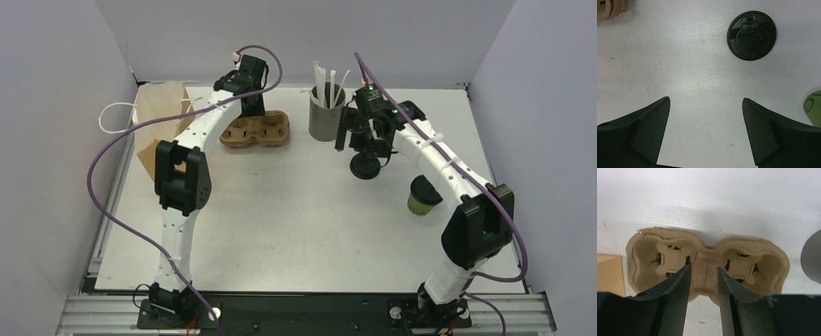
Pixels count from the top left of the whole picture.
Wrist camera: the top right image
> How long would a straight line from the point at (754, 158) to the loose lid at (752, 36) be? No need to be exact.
205 mm
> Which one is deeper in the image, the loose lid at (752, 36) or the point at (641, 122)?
the loose lid at (752, 36)
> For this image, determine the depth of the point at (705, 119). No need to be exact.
349 mm
